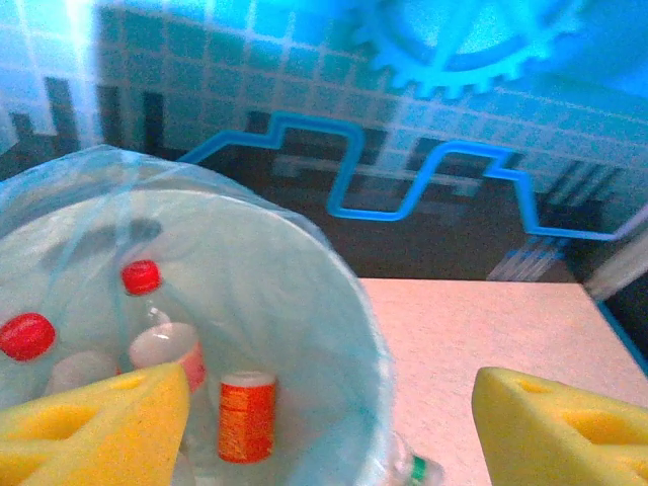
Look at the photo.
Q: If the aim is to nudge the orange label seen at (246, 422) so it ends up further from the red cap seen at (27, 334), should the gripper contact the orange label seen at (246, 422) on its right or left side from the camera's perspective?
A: left
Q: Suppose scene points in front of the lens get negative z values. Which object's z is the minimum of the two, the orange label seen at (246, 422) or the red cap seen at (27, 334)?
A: the orange label
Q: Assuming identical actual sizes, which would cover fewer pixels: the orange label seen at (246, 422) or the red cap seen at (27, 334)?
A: the orange label
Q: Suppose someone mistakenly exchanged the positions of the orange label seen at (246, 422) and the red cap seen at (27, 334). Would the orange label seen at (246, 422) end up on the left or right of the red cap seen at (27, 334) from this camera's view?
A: left
